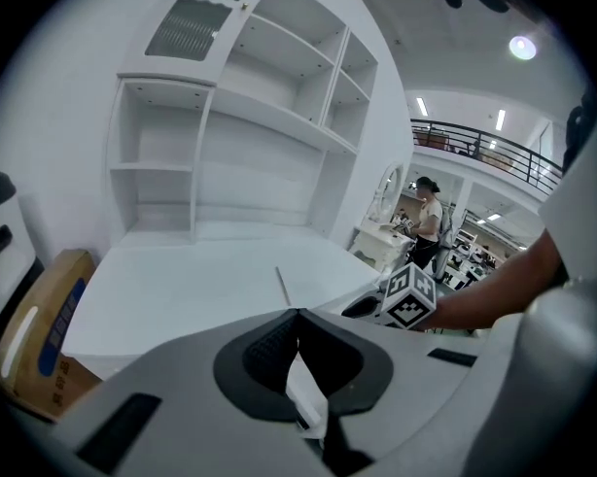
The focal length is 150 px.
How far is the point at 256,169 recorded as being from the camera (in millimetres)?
688

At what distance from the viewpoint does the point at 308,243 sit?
74.2cm

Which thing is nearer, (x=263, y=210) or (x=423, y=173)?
(x=263, y=210)

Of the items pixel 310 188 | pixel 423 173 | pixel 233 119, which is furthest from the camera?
pixel 423 173

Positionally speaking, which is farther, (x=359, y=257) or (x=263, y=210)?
(x=359, y=257)

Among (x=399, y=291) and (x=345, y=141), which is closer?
(x=399, y=291)

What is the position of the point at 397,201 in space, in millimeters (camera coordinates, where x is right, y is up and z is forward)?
(1461, 545, 1916)

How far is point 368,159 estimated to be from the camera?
113.1 centimetres

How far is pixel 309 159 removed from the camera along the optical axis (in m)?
0.827

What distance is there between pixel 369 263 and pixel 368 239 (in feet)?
0.860

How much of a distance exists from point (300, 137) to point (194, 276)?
77.7 centimetres

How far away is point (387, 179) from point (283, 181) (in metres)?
1.288

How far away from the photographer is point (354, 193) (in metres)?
1.229

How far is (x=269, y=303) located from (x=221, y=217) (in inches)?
21.36

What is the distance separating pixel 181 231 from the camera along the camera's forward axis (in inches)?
19.05

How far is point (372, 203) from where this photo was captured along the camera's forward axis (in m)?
1.522

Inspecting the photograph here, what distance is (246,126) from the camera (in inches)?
22.22

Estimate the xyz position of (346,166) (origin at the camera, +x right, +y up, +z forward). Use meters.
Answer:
(0.271, 0.403, 0.755)

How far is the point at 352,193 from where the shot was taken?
3.961 ft

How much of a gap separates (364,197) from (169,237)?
4.972 feet

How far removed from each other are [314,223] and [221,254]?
2.150 ft

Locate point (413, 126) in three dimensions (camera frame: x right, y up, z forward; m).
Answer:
(3.299, 3.174, 2.946)

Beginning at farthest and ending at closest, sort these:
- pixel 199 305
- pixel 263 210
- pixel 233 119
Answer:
pixel 263 210 > pixel 233 119 > pixel 199 305
